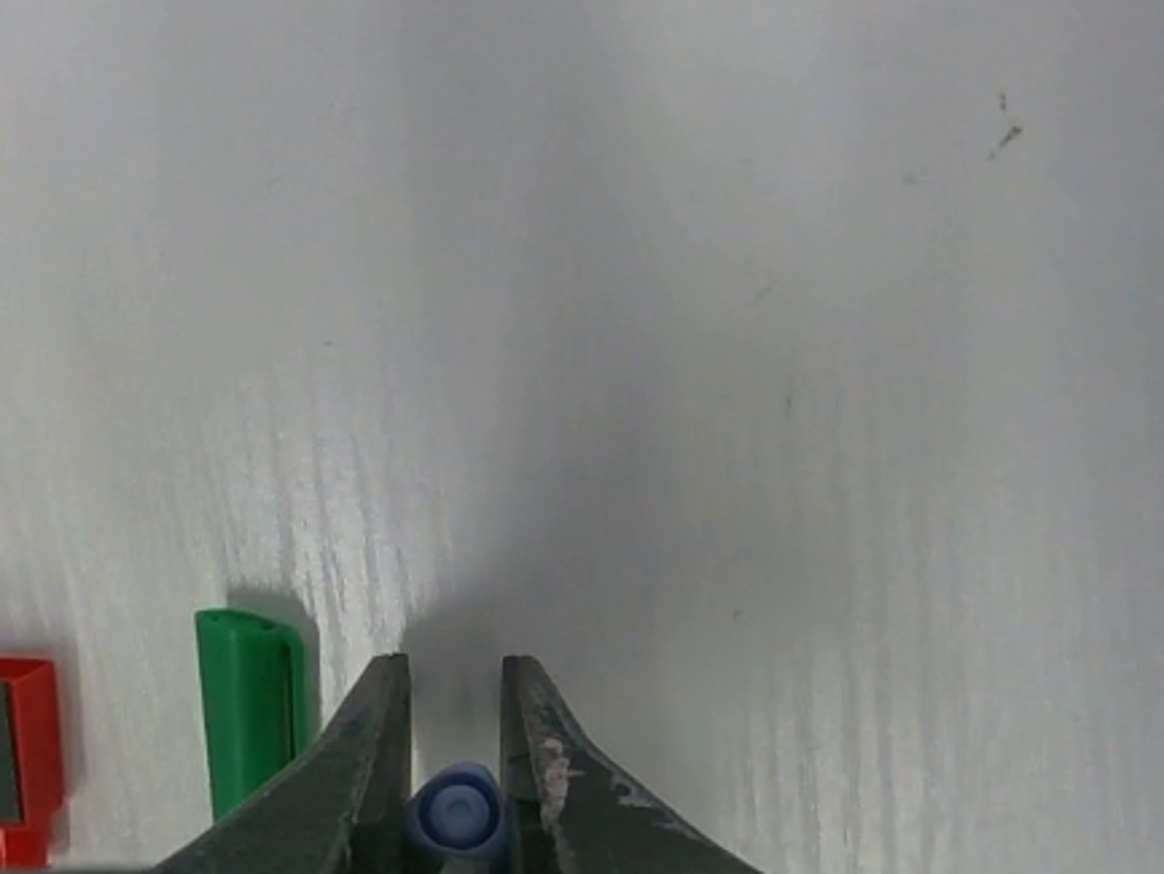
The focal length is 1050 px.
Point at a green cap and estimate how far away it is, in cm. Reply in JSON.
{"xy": [251, 654], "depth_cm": 14.6}
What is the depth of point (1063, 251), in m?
0.131
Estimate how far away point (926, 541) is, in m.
0.139
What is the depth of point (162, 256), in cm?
14.6
